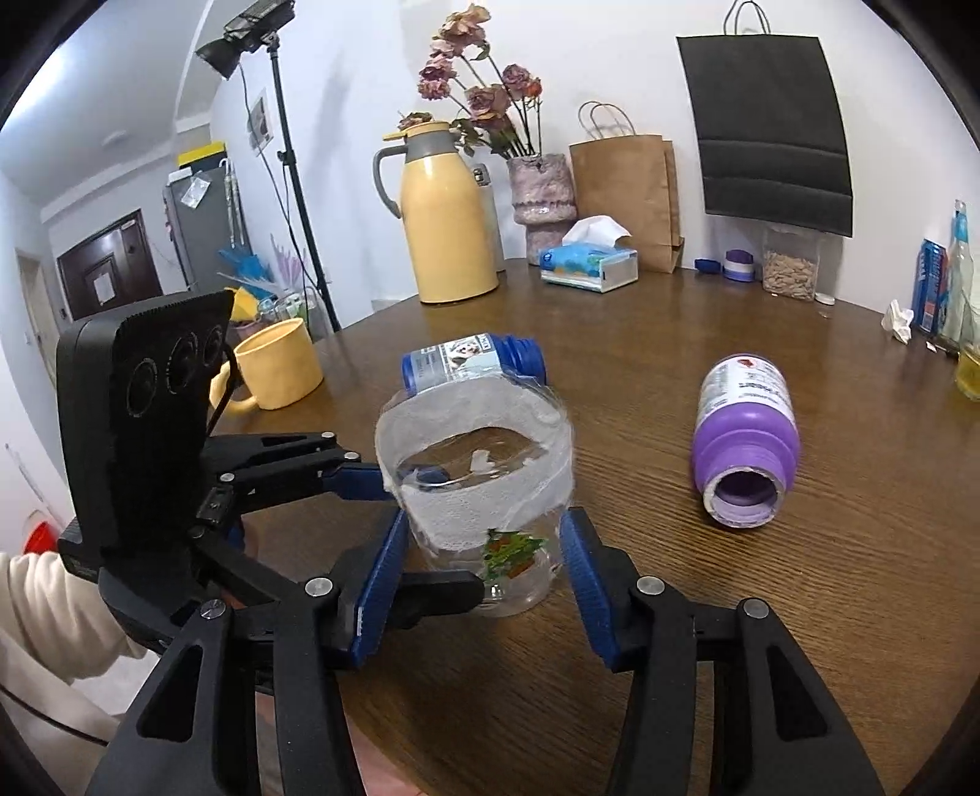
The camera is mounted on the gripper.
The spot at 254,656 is 0.092 m above the work surface.
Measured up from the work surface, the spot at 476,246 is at 0.084 m.
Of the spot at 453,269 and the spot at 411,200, the spot at 453,269 is lower.
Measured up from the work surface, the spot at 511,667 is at 0.000 m.
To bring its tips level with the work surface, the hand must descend 0.061 m.
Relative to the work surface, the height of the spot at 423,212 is 0.158 m.
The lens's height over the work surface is 0.161 m.
